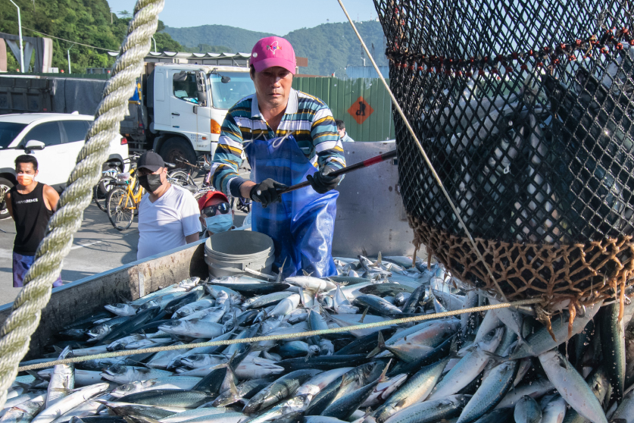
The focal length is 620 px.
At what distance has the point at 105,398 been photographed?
3129mm

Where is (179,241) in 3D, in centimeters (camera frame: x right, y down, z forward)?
(-133, 31, 610)

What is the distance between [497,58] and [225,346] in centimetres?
257

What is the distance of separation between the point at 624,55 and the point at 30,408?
306 centimetres

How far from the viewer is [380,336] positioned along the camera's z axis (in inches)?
125

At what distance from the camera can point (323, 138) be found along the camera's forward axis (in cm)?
445

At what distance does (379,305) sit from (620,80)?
2.46 m

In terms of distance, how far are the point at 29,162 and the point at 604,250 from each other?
6105mm

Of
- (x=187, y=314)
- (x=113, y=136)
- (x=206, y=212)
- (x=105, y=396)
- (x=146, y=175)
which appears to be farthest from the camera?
(x=206, y=212)

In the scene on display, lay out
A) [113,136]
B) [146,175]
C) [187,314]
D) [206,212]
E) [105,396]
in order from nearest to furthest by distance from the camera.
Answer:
[113,136] → [105,396] → [187,314] → [146,175] → [206,212]

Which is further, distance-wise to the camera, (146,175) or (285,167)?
(146,175)

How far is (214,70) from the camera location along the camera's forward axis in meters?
15.6

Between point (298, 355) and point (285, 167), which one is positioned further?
point (285, 167)

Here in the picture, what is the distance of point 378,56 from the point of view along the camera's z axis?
3.07m

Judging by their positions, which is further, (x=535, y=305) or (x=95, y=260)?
(x=95, y=260)

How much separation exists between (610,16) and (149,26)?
136 centimetres

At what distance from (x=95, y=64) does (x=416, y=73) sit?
86122 millimetres

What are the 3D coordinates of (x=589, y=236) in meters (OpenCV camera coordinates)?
(0.82, 0.08, 1.82)

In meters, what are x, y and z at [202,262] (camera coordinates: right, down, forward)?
(-1.04, 0.48, 5.71)

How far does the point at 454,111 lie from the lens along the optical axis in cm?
200

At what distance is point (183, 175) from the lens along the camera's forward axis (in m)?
13.7

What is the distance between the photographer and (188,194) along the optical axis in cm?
624

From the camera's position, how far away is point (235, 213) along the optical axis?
12720 mm
